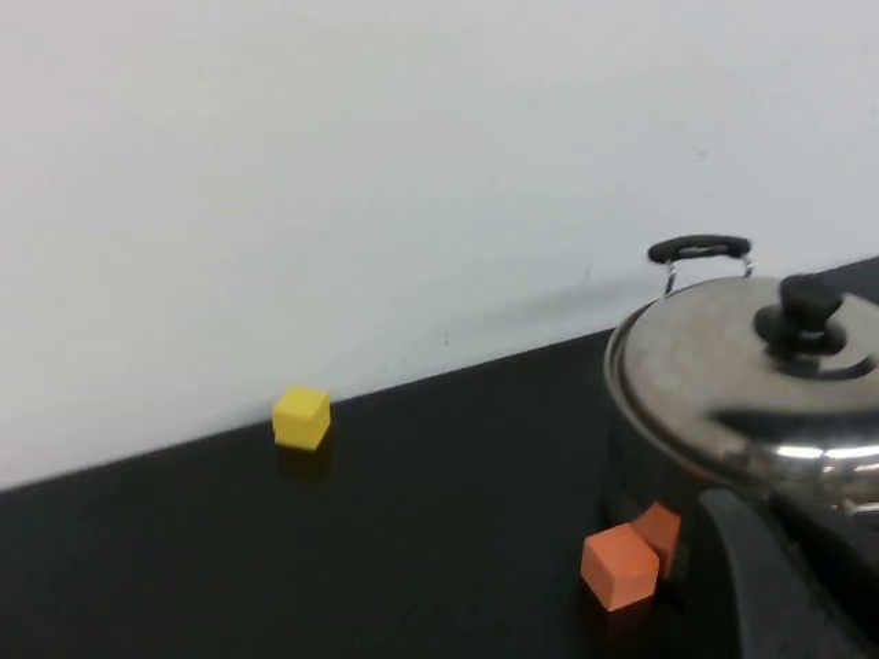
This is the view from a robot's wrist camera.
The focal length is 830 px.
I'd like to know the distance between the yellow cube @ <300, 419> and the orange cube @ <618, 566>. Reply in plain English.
The straight-line distance between the yellow cube @ <300, 419> and the orange cube @ <618, 566> is 27.4 centimeters.
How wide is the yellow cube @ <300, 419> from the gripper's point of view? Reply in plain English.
The real width of the yellow cube @ <300, 419> is roughly 5.0 centimeters.
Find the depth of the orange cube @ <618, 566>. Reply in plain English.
The camera is separated from the orange cube @ <618, 566> by 54.0 centimeters.
